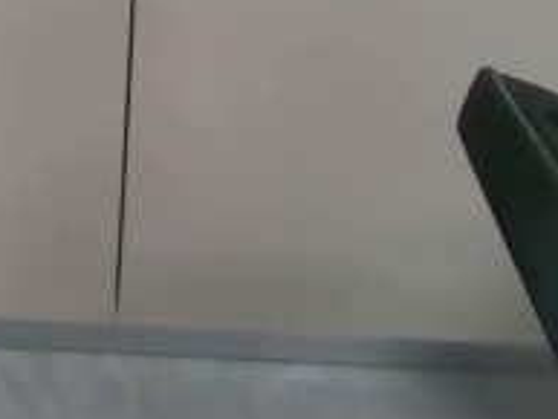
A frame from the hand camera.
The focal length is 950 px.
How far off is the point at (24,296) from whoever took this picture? 73.6cm
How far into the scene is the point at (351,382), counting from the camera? 89.2cm
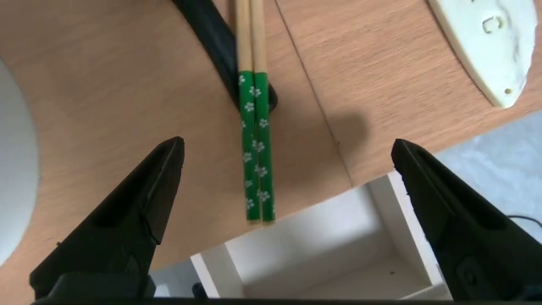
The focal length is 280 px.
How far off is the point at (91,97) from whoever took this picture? 16.1cm
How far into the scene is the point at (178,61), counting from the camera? 15.8cm
